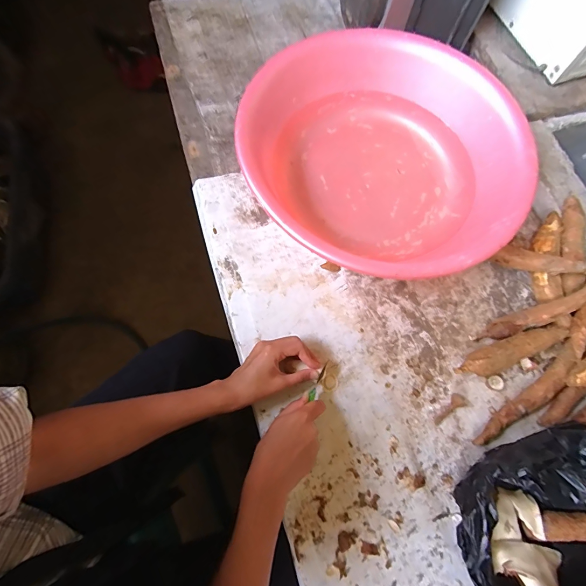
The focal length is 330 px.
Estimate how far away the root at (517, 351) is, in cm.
47.2
